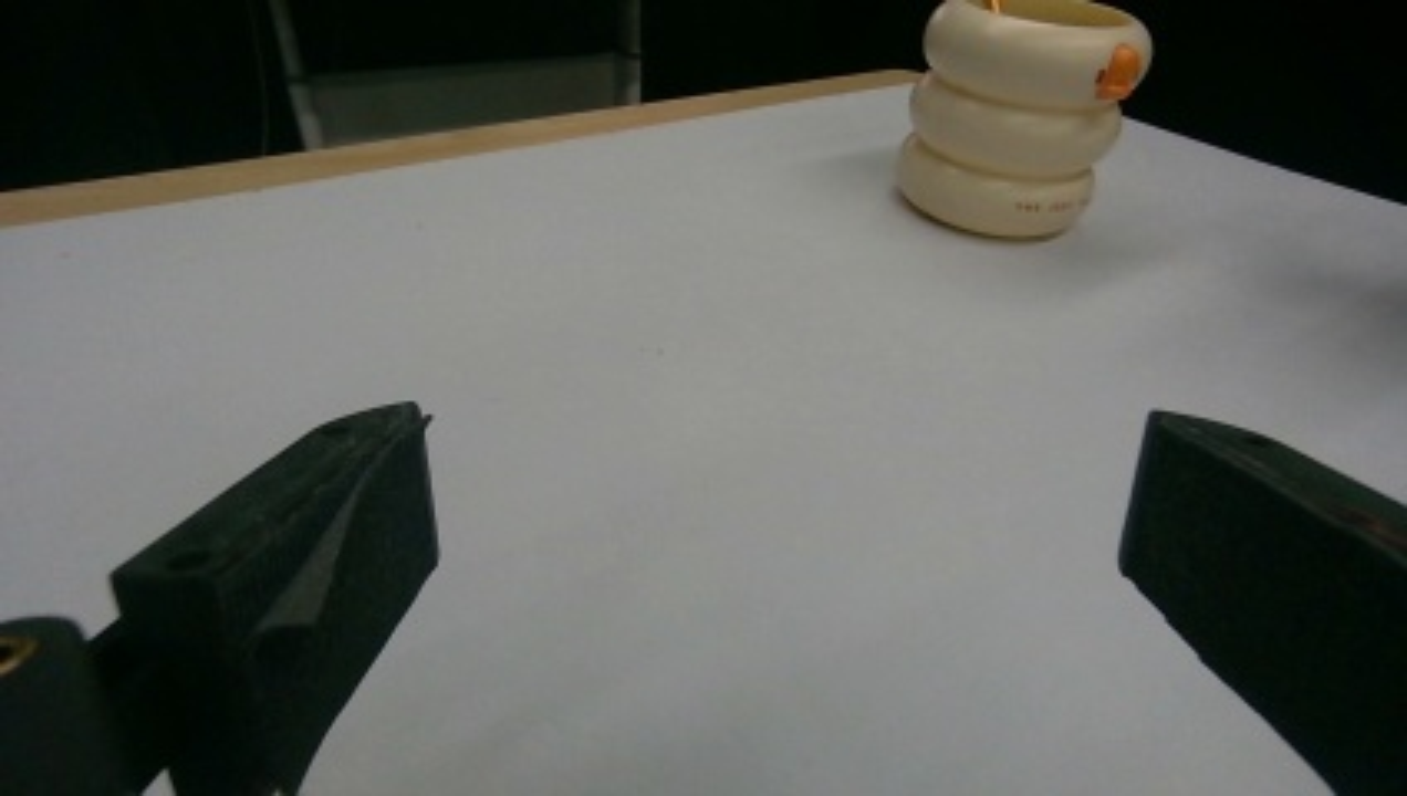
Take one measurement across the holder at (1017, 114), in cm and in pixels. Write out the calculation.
Physical span ≈ 9.6 cm
Opposite edges: (915, 90), (1115, 137)
Span in the image = √((1115 - 915)² + (137 - 90)²) = 205 px
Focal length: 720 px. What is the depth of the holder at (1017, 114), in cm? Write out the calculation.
Distance from the camera = focal length × physical span / span in the image = 720 × 9.6 / 205 = 33.7 cm
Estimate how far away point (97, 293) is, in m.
0.277
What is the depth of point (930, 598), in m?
0.196
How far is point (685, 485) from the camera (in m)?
0.221
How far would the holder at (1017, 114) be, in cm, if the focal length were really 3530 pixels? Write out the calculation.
Distance from the camera = focal length × physical span / span in the image = 3530 × 9.6 / 205 = 165.3 cm
